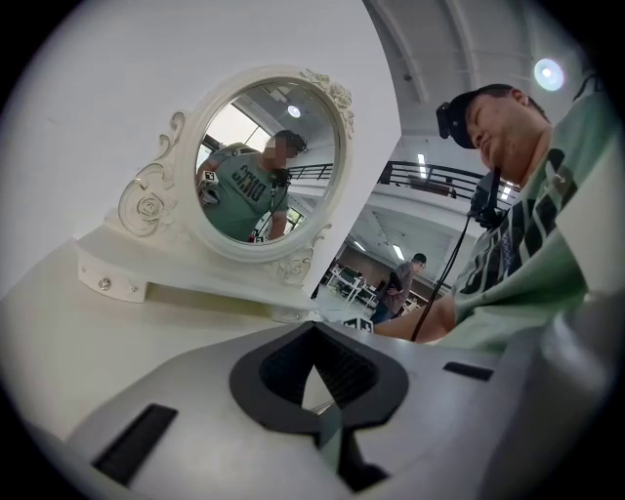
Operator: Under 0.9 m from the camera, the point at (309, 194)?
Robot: Yes
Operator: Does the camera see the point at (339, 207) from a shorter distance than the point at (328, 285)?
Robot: Yes
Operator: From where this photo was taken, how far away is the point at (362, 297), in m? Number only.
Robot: 5.06
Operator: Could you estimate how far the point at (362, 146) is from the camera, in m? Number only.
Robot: 0.56
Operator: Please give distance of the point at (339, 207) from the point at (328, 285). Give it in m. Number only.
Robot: 4.80
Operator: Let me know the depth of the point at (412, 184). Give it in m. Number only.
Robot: 2.57
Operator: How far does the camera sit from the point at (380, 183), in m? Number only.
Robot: 2.91
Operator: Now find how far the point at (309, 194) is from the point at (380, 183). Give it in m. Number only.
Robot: 3.07
